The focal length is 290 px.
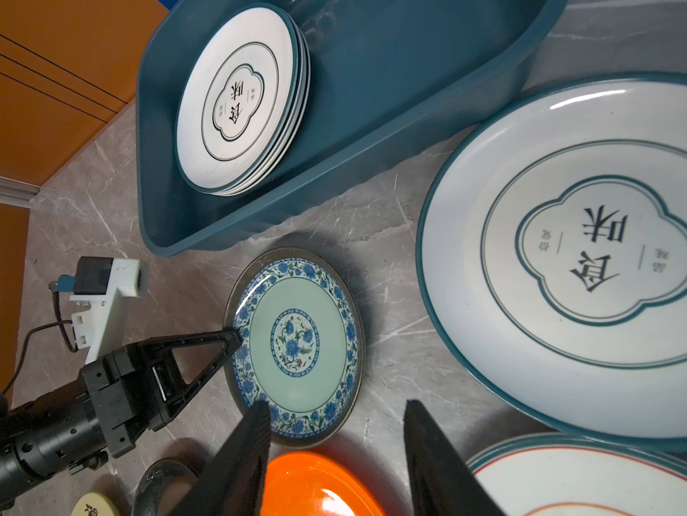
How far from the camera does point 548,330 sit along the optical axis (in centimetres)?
17.2

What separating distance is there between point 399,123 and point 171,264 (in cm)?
33.1

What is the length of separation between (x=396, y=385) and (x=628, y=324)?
0.448 feet

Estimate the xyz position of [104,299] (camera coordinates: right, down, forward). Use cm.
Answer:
(-19.9, 3.2, 23.7)

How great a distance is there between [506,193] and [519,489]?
0.16 m

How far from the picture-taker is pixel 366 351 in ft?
0.75

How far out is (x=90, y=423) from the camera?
0.680 feet

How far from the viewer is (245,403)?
0.870 feet

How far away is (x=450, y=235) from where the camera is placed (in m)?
0.20

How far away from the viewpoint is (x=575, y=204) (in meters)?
0.17

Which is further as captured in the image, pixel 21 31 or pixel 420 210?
pixel 21 31

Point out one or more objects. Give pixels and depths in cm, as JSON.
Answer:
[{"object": "teal plate", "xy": [294, 344], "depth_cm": 25.7}]

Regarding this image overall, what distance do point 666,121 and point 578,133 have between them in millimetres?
36

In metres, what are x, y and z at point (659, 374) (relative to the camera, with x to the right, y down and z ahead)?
(0.154, 0.053, 0.147)

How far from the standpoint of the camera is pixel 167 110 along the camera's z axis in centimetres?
32.9

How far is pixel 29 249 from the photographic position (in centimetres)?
61.3

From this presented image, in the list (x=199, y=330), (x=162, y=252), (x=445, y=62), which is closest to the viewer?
(x=445, y=62)

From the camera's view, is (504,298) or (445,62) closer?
(504,298)
